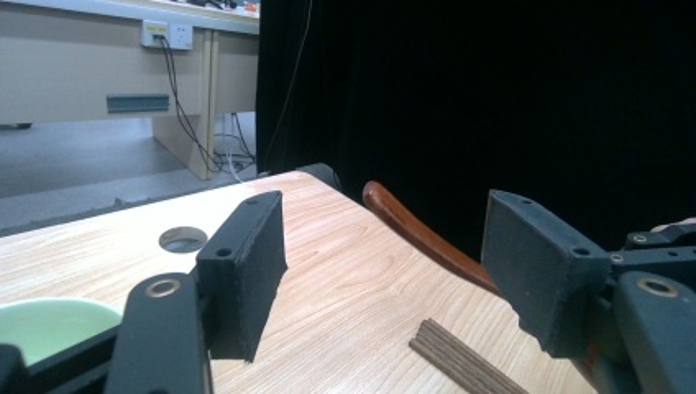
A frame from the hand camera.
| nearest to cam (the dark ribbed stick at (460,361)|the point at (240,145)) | The dark ribbed stick at (460,361). |
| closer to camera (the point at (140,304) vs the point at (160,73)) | The point at (140,304). |
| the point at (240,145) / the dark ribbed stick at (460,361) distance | 184 centimeters. |
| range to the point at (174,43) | 129 centimeters. |
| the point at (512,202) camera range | 10 centimeters. |
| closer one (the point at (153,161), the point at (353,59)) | The point at (353,59). |
